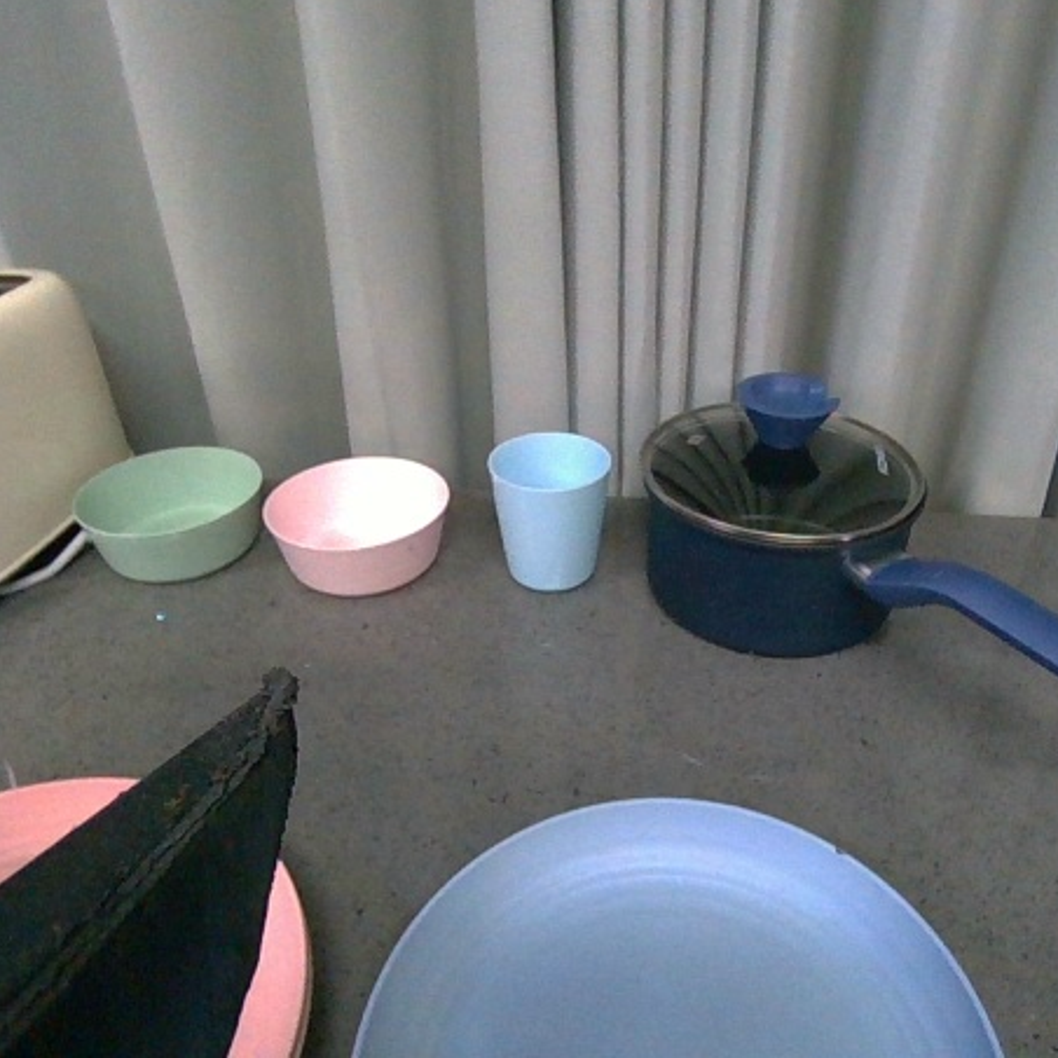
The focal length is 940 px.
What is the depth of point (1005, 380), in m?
0.646
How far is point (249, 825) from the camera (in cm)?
8.7
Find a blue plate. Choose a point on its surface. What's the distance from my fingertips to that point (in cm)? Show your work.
Where the fingertips would meet: pixel (670, 717), depth: about 10.0 cm
Blue plate: pixel (679, 944), depth: about 37.6 cm
Forward = object depth - fingertip depth = 37.6 - 10.0 = 27.6 cm
Right of the fingertips: about 2.5 cm
Down from the fingertips: about 15.4 cm
Straight-line distance = sqrt(forward^2 + right^2 + down^2) = sqrt(27.6^2 + 2.5^2 + 15.4^2) = 31.7 cm
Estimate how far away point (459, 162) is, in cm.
59.9
